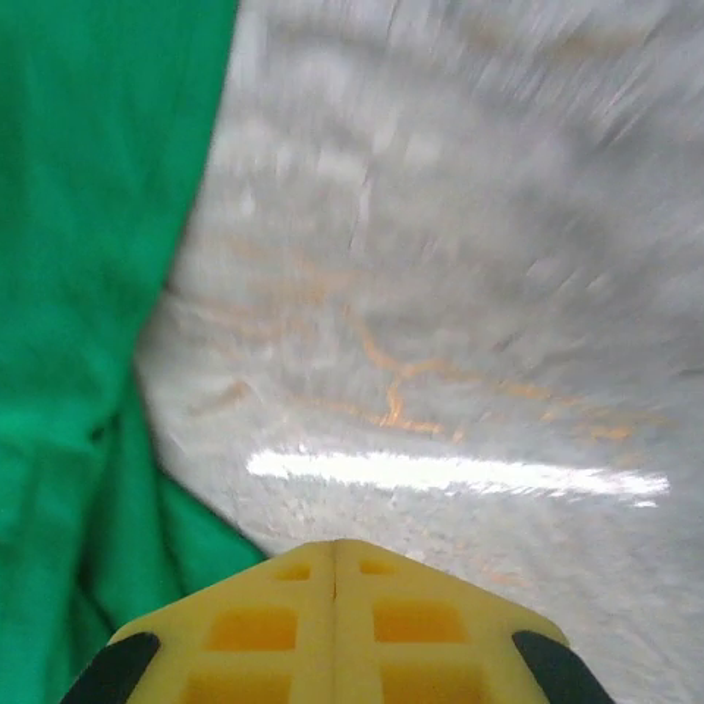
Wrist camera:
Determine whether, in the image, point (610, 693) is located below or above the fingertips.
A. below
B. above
A.
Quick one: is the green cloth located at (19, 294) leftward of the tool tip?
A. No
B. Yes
B.
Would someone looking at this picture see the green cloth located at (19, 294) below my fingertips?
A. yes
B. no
B.
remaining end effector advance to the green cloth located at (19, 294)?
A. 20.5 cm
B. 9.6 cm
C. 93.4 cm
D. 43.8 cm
B.
